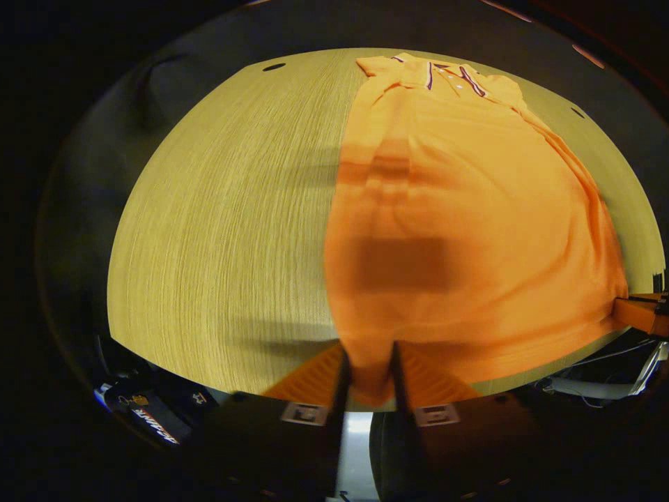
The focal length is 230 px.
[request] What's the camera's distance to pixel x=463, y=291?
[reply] It's 13.7 cm away.
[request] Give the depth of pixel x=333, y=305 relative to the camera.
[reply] Somewhere near 15.3 cm.
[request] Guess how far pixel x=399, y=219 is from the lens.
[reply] Roughly 16.1 cm from the viewpoint.
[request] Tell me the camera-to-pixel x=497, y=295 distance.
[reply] Around 13.1 cm.
